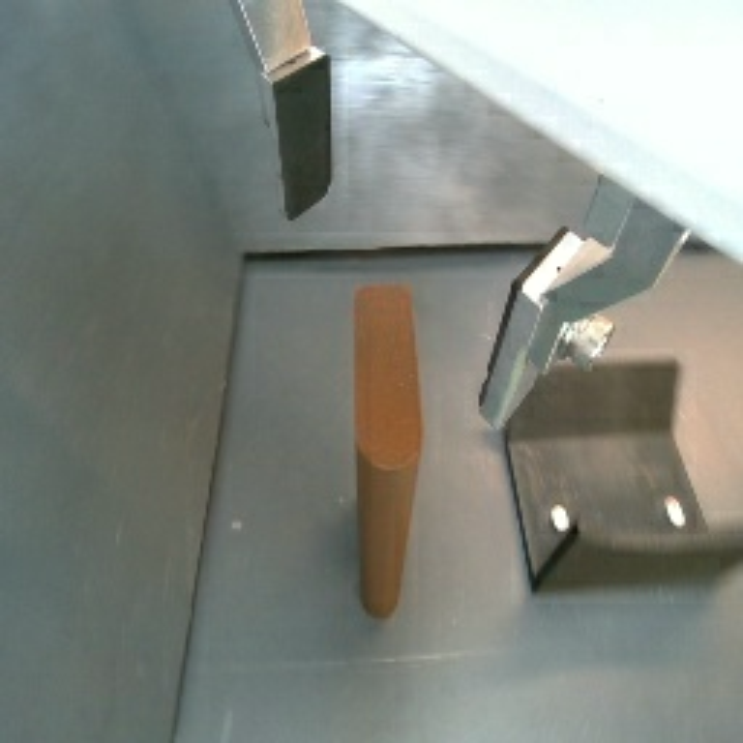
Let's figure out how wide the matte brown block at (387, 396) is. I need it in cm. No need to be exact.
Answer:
2
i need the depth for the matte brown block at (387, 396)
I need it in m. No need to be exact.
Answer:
0.16
